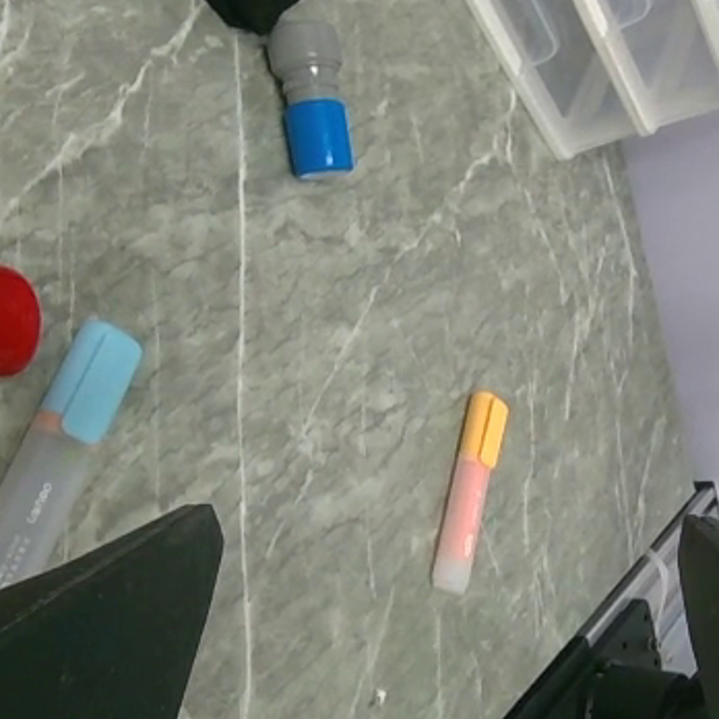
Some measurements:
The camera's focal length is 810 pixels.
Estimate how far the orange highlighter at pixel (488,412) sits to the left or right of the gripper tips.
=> 0.009 meters to the right.
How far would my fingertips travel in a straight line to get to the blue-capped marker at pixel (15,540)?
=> 0.183 meters.
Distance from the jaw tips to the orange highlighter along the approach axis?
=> 0.227 meters.
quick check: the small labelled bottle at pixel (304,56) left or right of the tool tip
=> Left.
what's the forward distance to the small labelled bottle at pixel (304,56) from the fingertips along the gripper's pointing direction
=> 0.277 meters.
